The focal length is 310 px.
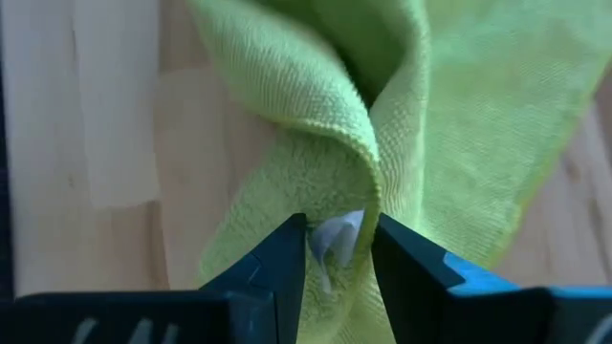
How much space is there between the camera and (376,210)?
102mm

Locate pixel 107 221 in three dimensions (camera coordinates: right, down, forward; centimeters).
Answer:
(-11.3, 2.7, 17.3)

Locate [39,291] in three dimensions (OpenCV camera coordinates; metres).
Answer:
(-0.157, 0.069, 0.179)

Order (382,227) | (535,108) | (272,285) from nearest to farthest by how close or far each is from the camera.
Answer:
(272,285) < (382,227) < (535,108)

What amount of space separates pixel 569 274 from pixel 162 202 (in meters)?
0.202

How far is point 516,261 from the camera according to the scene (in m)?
0.142

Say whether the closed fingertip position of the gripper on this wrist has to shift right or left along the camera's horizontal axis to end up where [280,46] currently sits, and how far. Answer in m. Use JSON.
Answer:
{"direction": "left", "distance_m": 0.021}

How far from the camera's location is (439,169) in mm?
146

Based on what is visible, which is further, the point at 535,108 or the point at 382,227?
the point at 535,108

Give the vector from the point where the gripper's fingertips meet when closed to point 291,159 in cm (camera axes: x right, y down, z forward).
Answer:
(-1.7, -2.4, 1.2)

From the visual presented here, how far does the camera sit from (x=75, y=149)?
0.180m

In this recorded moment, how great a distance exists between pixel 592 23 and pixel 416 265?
16.1 cm

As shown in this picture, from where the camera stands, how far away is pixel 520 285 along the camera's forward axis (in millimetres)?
140

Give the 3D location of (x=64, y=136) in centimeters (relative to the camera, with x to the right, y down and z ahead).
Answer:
(-14.5, -2.2, 18.2)

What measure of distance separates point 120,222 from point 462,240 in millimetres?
177

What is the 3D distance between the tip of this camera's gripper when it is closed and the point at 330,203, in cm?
0.9

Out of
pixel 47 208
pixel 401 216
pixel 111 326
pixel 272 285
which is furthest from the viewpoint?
pixel 47 208

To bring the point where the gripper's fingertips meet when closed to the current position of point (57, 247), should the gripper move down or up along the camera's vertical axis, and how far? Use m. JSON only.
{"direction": "down", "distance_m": 0.024}

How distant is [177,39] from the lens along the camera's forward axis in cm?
17.7

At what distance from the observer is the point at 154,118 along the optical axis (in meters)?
0.175

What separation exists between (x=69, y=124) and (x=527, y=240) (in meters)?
0.254

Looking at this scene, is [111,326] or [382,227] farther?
[382,227]

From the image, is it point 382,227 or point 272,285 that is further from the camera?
point 382,227

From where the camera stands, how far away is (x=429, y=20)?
0.500 ft

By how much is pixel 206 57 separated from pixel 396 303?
158 millimetres

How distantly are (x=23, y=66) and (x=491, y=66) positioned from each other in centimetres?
26.9

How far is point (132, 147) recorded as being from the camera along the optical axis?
0.175m
